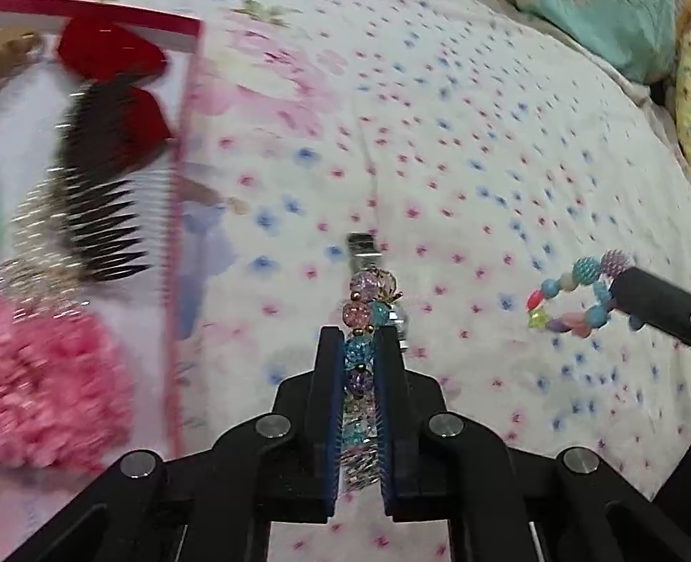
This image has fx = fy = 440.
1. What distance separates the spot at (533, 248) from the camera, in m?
That's 0.323 metres.
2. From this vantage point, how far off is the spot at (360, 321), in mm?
The camera is 130 millimetres from the spot at (360, 321).
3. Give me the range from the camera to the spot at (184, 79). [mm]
Around 269 millimetres.
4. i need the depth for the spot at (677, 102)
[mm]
I'd estimate 691 millimetres.
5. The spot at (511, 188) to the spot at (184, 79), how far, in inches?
approx 10.9 inches
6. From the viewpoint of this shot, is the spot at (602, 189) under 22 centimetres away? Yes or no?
No.
